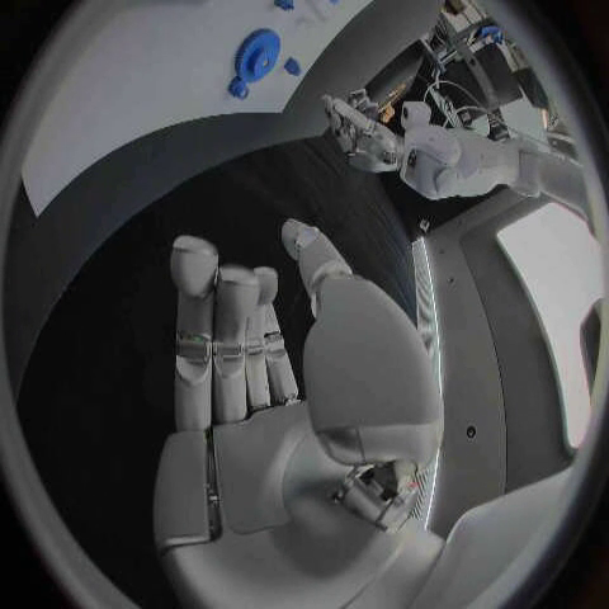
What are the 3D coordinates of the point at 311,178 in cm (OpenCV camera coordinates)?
(8.2, -68.0, 103.8)

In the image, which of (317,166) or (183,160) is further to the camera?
(317,166)

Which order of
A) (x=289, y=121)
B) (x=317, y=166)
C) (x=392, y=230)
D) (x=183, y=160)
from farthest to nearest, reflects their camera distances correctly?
(x=392, y=230) → (x=317, y=166) → (x=289, y=121) → (x=183, y=160)

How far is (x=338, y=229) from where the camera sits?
1.09 metres

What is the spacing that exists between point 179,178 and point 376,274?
136.5 centimetres

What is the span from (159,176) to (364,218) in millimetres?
1543

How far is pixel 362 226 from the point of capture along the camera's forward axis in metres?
1.33

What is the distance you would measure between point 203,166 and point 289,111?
222 millimetres

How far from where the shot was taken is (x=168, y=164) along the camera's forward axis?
15.9 centimetres

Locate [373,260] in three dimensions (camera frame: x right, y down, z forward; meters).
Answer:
(0.617, -0.289, 1.329)

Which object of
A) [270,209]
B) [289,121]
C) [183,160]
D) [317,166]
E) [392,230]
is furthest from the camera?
[392,230]

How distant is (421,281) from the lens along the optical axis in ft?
6.42

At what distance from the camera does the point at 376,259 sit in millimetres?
1362

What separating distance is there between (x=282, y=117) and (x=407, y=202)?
2.74 m

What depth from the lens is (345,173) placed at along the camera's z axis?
1.41 meters

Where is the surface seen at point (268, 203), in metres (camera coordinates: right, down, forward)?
(-0.150, -0.390, 0.768)

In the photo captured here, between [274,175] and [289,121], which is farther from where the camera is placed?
[274,175]

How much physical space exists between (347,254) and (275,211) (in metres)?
0.53

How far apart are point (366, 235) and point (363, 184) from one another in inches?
25.78

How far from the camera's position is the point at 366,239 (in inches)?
52.09

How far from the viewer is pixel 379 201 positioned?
1.84 m

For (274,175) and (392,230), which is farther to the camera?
(392,230)

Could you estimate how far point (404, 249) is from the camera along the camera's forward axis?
6.624ft
